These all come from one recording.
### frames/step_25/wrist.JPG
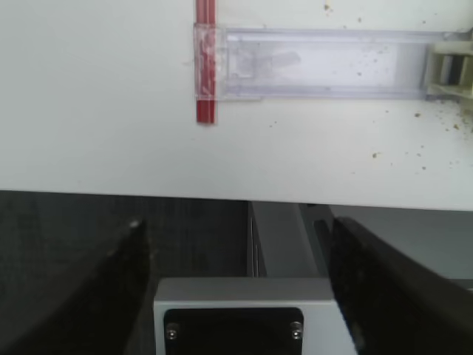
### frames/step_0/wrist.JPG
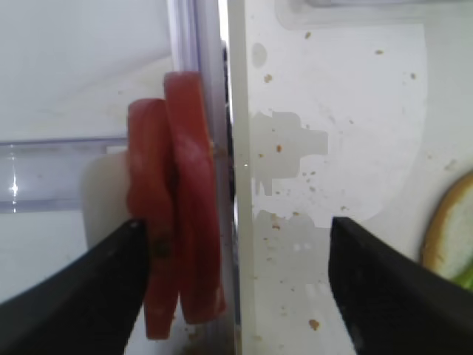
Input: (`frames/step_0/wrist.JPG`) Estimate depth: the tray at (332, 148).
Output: 173 mm, roughly.
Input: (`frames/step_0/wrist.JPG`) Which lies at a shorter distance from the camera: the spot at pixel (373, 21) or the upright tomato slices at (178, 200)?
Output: That would be the upright tomato slices at (178, 200).
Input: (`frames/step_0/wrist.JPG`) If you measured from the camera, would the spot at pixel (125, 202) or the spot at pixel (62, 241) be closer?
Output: Looks like the spot at pixel (125, 202).
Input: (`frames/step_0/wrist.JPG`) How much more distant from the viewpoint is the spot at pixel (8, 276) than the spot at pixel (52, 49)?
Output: Close to 27 mm.
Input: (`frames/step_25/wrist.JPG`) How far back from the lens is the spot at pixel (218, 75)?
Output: About 201 mm from the camera.
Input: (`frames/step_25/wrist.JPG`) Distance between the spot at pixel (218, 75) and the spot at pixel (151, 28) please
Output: About 43 mm.
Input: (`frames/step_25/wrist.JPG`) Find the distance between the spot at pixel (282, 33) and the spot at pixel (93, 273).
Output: About 155 mm.
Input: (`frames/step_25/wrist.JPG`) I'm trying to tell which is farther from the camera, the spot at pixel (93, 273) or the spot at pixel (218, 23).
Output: Looks like the spot at pixel (218, 23).
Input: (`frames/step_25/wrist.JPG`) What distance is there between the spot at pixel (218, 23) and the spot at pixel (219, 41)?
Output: It comes to 9 mm.
